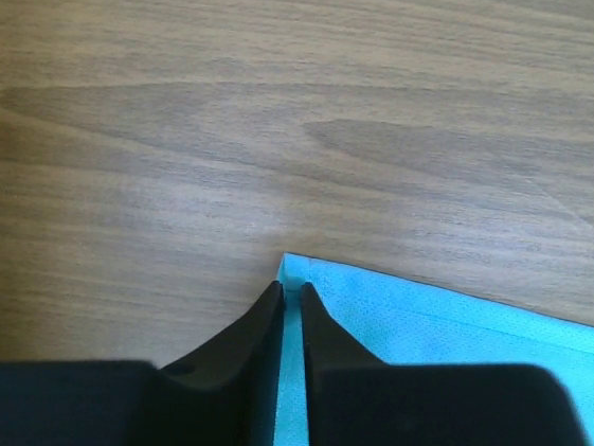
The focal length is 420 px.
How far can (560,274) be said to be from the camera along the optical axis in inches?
6.16

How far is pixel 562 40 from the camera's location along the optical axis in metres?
0.153

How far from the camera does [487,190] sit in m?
0.156

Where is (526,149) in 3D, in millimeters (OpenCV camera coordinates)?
(87, -28, 155)

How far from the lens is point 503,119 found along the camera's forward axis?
0.155m

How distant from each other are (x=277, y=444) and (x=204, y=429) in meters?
0.060

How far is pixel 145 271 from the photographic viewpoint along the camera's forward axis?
6.39 inches

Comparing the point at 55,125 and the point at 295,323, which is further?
the point at 55,125

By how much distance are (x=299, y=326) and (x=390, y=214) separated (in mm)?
74

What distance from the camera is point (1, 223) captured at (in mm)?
164

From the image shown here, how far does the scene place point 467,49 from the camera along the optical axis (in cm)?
15.5

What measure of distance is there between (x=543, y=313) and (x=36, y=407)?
17.3 centimetres

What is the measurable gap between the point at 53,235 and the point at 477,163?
16.6cm

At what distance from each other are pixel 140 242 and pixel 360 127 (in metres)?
0.095

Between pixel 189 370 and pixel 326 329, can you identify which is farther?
pixel 326 329

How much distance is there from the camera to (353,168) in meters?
0.158

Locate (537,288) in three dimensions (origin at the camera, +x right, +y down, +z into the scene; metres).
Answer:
(0.094, 0.026, 0.157)

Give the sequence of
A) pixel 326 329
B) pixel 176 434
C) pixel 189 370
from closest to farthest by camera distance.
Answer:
pixel 176 434
pixel 189 370
pixel 326 329

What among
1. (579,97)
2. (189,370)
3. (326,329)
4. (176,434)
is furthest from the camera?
(579,97)

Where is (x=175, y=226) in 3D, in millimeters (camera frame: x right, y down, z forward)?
(-47, 1, 161)

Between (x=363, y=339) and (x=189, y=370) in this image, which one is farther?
(x=363, y=339)

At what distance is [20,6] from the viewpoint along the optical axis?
6.30 inches

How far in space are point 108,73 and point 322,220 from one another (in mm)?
98
